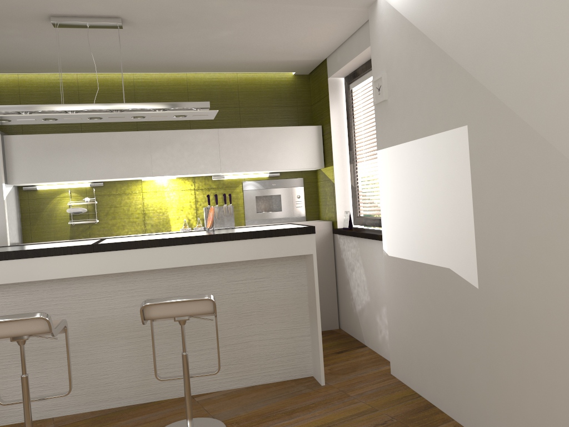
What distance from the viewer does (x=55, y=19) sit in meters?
3.31

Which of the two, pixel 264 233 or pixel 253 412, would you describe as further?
pixel 264 233

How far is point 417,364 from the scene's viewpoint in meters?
3.23

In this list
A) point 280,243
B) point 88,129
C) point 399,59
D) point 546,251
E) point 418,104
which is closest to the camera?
point 546,251

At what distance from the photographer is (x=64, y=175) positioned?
175 inches

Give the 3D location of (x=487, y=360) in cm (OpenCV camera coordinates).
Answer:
(103, 75, 250)

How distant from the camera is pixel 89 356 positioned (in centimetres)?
331

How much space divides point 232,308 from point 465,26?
2.32 metres

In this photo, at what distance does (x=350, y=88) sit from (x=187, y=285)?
2.50 m

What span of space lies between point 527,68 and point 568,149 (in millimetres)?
413

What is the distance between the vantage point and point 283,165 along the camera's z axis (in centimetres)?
493

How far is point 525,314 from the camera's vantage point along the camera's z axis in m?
2.21

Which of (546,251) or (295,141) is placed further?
(295,141)

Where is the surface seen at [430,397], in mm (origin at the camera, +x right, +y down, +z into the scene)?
(918, 1154, 3088)

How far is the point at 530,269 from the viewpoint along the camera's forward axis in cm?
216

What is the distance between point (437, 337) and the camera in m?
2.96

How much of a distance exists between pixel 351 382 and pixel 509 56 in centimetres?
238

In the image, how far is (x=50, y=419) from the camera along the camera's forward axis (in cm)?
323

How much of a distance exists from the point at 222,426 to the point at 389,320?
55.0 inches

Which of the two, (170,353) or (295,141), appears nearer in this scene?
(170,353)

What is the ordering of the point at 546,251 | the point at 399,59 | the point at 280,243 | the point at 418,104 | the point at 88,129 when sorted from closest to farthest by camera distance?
the point at 546,251, the point at 418,104, the point at 399,59, the point at 280,243, the point at 88,129

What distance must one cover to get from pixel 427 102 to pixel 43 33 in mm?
2777

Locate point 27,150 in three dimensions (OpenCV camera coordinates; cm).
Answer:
(-228, -55, 437)
